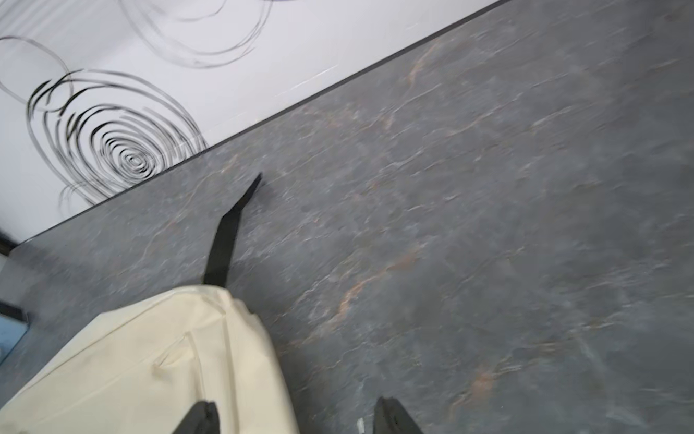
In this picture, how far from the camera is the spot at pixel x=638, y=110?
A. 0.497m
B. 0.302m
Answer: B
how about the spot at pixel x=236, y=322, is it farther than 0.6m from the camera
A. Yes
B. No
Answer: B
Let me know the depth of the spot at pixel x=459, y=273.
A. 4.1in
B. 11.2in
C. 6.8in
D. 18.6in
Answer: B
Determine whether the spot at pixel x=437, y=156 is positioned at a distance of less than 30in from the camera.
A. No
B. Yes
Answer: B
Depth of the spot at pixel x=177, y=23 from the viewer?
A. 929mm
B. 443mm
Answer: B
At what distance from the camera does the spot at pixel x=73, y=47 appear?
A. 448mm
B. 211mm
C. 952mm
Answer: A
